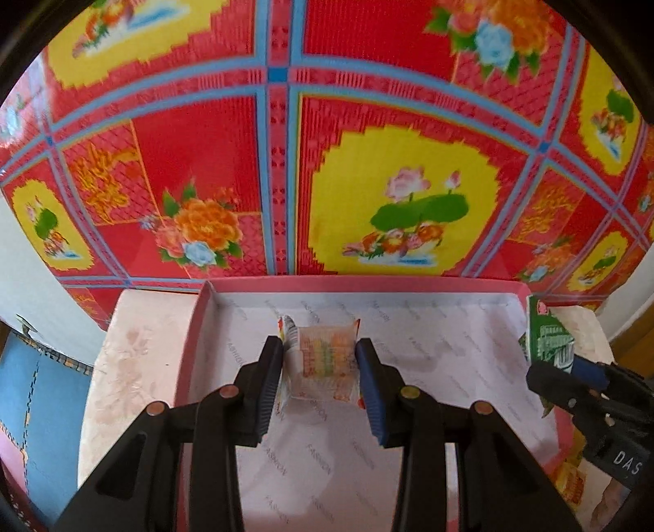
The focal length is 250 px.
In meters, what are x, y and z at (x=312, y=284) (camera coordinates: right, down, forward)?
(-0.003, 0.003, 0.169)

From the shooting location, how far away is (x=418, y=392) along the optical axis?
75 millimetres

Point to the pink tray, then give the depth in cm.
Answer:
(367, 283), 17.4 cm

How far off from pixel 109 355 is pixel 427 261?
255 mm

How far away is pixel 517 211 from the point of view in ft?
0.401

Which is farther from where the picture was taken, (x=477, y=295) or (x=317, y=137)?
(x=477, y=295)

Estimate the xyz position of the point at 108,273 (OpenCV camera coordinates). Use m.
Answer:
(-0.187, -0.005, 0.167)

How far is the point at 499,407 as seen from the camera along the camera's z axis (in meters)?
0.138

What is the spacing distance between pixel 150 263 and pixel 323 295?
13.5 centimetres

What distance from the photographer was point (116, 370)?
0.444ft

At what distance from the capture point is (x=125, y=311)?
169 mm

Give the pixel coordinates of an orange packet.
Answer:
(570, 483)

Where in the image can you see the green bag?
(547,336)

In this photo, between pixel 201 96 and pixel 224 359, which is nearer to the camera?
pixel 201 96

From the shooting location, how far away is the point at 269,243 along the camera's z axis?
5.92 inches

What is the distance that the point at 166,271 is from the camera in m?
0.168

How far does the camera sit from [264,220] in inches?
5.36

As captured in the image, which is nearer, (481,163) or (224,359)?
(481,163)

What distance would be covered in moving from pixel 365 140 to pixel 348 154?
0.035 ft

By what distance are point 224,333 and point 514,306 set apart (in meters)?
0.261
